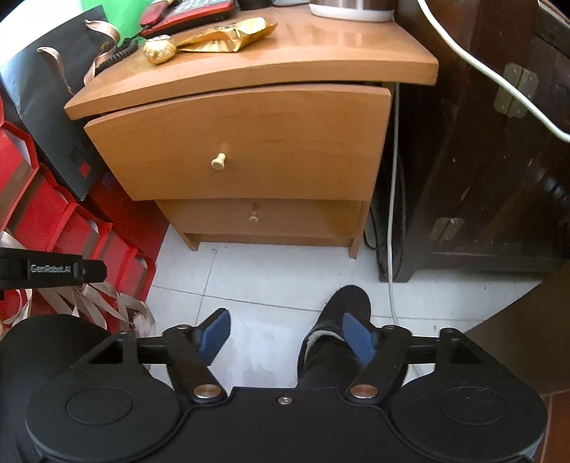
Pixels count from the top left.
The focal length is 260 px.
Q: Find the real distance, not the image one, between the spot at pixel (192, 375) and the spot at pixel (92, 246). In m, please.
A: 0.491 meters
Q: delta depth the spot at pixel (280, 120) vs the spot at pixel (266, 74) (m)?
A: 0.039 meters
Q: Is it the case that the spot at pixel (92, 246) is closer to the camera than the spot at pixel (288, 36)? (Y/N)
A: N
